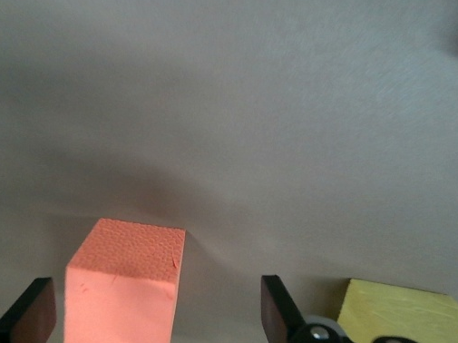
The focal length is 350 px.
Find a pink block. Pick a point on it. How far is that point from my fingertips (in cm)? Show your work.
Where the fingertips would meet: pixel (158, 280), depth ~ 16.4 cm
Pink block: pixel (121, 280), depth ~ 18.2 cm
Ahead = object depth - fingertip depth = 18.2 - 16.4 = 1.8 cm
Right of the fingertips ~ -2.0 cm
Down from the fingertips ~ 0.7 cm
Total distance = sqrt(ahead**2 + right**2 + down**2) = sqrt(1.8**2 + (-2.0)**2 + 0.7**2) = 2.8 cm
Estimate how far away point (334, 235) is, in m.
0.225
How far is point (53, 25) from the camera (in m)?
0.210
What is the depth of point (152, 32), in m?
0.205
